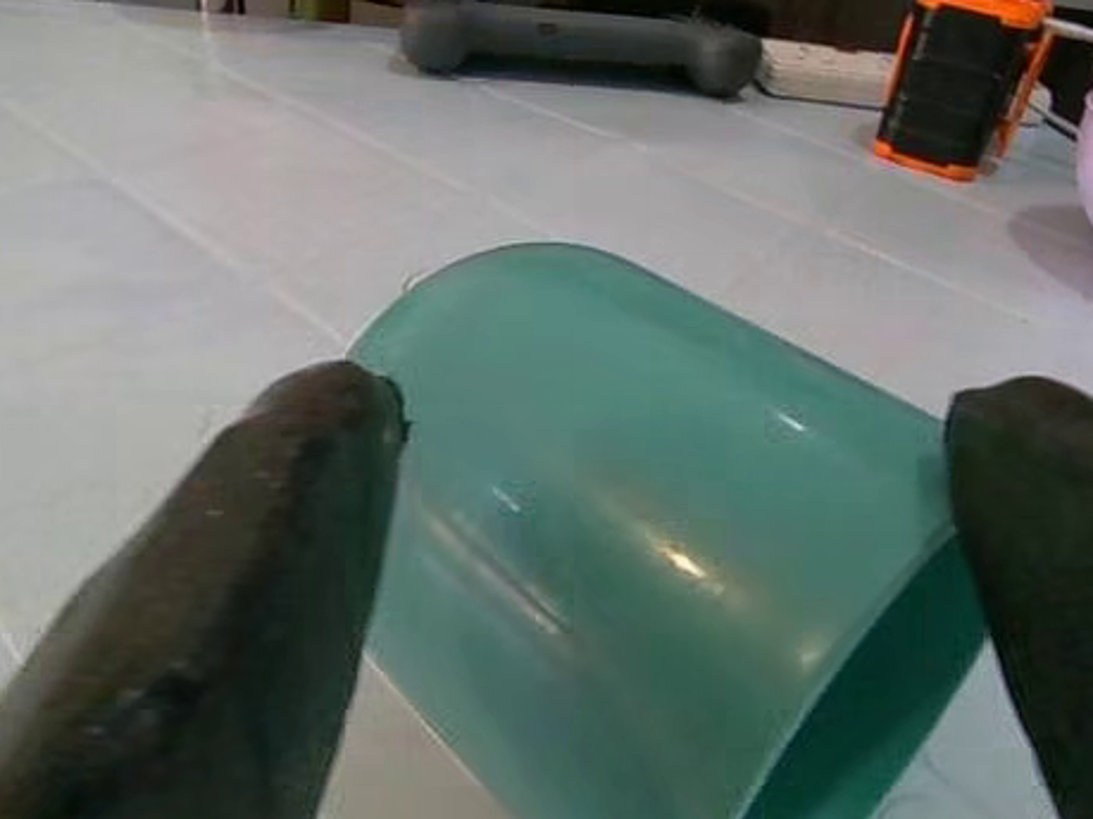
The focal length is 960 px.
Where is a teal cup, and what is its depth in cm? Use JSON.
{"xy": [682, 615], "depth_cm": 10.0}
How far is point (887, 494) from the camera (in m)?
0.102
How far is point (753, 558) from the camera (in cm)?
10.1
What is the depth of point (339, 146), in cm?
41.3
